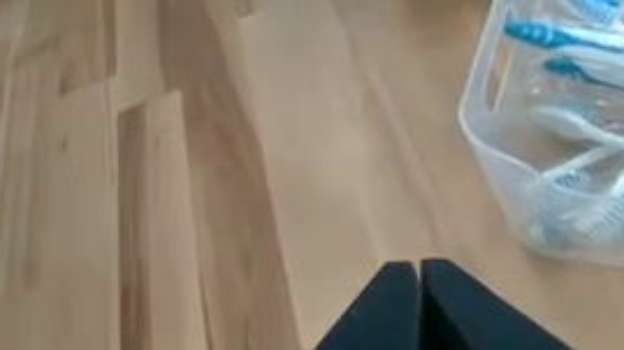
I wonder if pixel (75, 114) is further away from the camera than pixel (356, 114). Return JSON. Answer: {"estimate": true}
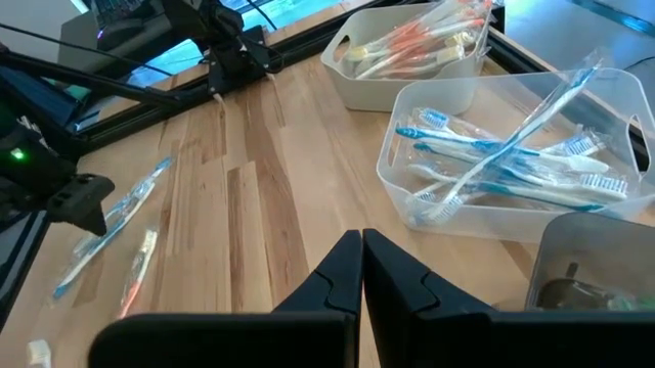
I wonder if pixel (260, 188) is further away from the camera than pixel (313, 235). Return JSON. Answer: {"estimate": true}
